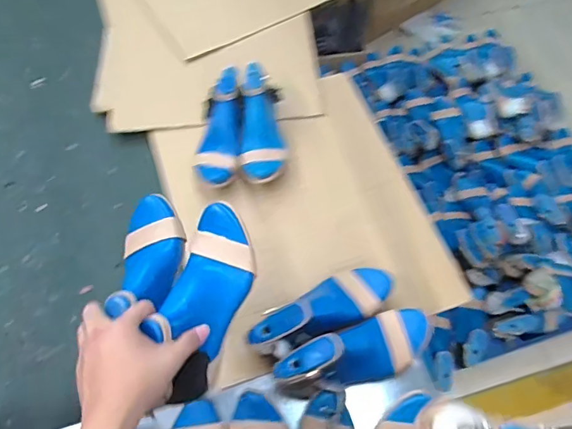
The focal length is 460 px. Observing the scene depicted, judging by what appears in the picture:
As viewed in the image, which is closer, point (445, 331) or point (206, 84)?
point (206, 84)

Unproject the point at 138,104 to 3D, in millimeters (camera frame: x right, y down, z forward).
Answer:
(-322, -240, 1005)

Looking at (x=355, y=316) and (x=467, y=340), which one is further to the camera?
(x=467, y=340)

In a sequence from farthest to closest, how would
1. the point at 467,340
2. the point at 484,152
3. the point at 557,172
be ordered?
the point at 484,152
the point at 557,172
the point at 467,340

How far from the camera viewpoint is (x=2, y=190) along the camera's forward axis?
0.92m

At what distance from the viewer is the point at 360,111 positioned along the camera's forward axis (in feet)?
3.25

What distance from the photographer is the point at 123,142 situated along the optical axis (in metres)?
0.99

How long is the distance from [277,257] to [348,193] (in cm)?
18.0

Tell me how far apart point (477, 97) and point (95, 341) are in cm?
176.7

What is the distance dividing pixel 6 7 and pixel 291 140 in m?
0.95

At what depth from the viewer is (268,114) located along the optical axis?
35.36 inches

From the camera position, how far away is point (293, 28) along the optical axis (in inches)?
42.22

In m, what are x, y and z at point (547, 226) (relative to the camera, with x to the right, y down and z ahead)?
(0.847, 0.040, 1.511)

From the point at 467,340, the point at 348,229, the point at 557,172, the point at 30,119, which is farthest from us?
the point at 557,172

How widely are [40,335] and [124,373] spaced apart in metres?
0.47

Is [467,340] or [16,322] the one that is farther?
[467,340]

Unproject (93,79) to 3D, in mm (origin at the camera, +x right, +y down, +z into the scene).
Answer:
(-446, -312, 1059)

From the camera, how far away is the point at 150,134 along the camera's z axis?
3.236ft

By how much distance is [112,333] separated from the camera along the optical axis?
0.47 meters

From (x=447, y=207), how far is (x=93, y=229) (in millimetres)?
1135

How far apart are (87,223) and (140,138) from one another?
212 millimetres

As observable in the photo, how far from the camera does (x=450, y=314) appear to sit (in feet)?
4.78

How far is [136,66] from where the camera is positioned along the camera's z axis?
3.465 ft
